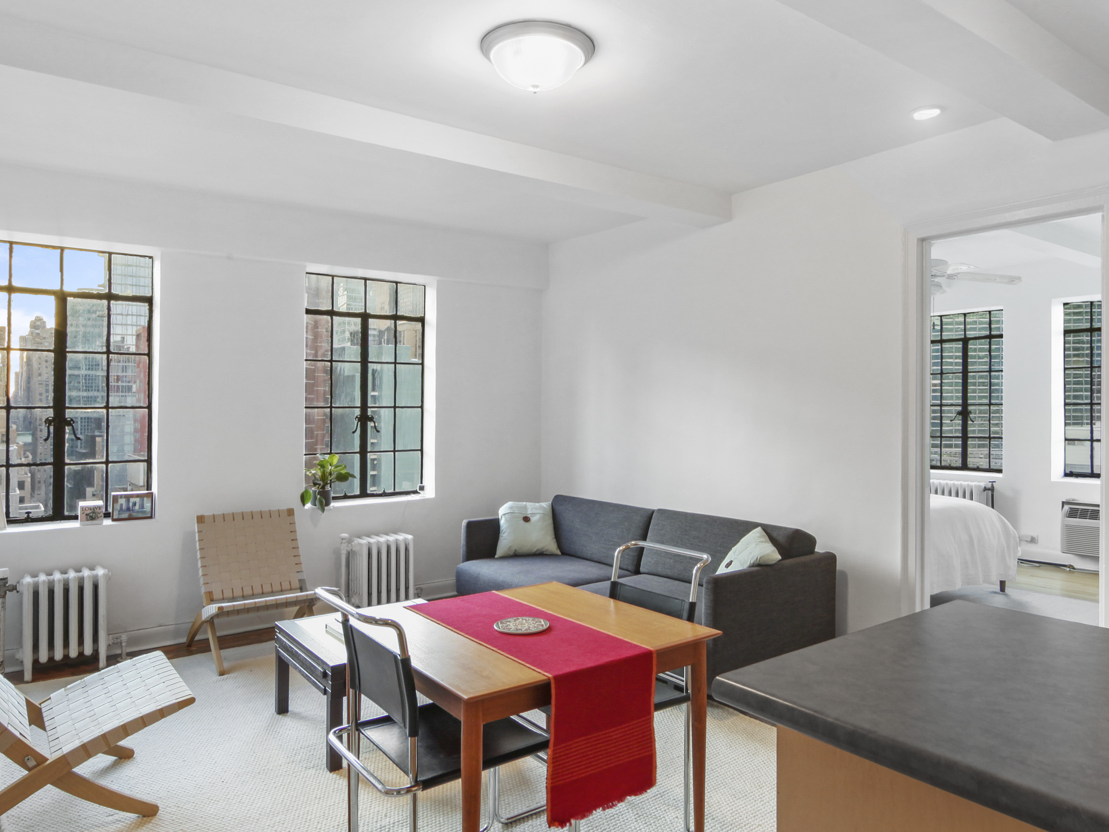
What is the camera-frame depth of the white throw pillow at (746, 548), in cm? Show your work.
Edges: (716, 570), (781, 554)
Actual size across the view: about 33.5 cm
Size in the image = sqrt((781 - 716)^2 + (570 - 554)^2) = 67 px
Focal length: about 820 px
Depth = focal length * actual size / size in the image = 820 * 33.5 / 67 = 410.0 cm
